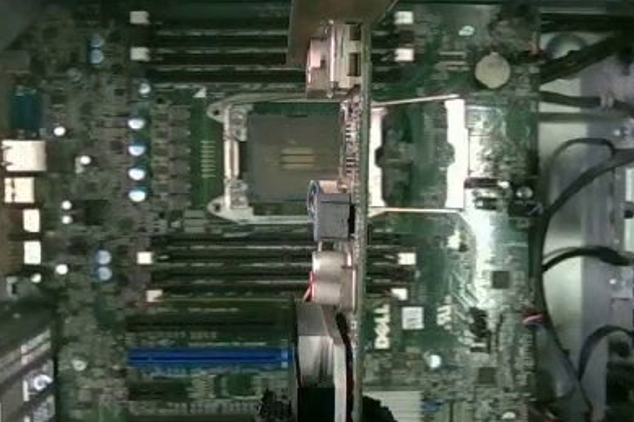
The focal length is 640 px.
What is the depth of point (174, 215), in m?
0.375
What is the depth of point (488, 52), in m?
0.373
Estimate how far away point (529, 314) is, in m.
0.382
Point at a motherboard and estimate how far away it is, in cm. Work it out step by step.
Location: (169, 109)
Opposite edges: (12, 239), (525, 239)
Size in pixels = 525 - 12 = 513 px
True size: about 29.7 cm
Depth = focal length * true size / size in pixels = 640 * 29.7 / 513 = 37.1 cm
